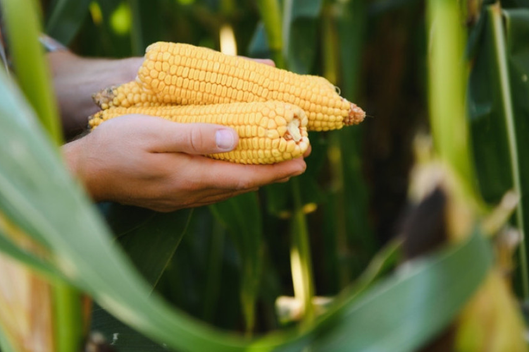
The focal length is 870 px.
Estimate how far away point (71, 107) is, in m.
0.767
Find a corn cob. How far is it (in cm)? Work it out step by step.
Position in the image: (240, 84)
Edges: (143, 63), (364, 114)
Apparent size = √((364 - 143)² + (114 - 63)²) = 227 px
True size ≈ 17.5 cm
Distance from the camera = focal length × true size / apparent size = 870 × 17.5 / 227 = 67.1 cm
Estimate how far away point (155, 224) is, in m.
0.698
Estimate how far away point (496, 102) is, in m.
0.769
